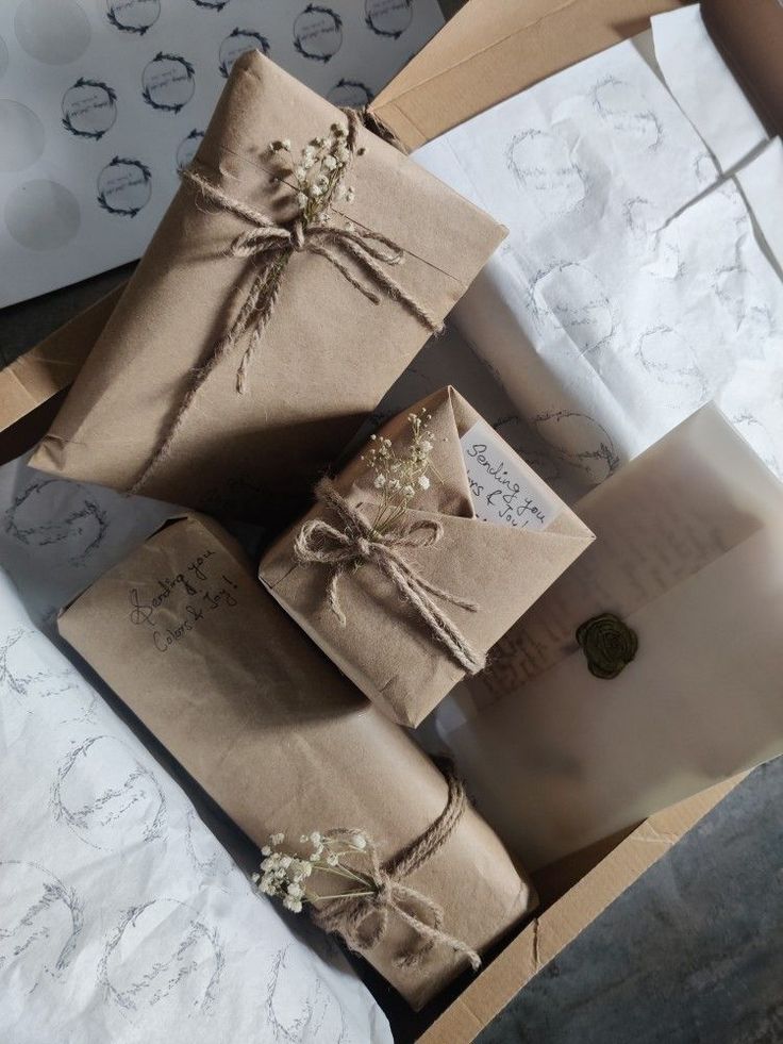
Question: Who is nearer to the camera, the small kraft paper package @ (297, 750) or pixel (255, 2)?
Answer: The small kraft paper package @ (297, 750)

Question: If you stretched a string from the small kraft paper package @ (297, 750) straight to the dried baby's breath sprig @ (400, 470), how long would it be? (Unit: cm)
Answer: 12.5 centimetres

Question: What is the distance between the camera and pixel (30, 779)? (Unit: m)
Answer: 0.442 metres

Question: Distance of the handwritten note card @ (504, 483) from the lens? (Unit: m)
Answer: 0.463 metres

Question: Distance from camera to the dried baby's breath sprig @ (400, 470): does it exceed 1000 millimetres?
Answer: Nope

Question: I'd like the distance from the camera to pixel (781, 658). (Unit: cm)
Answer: 47.0 centimetres

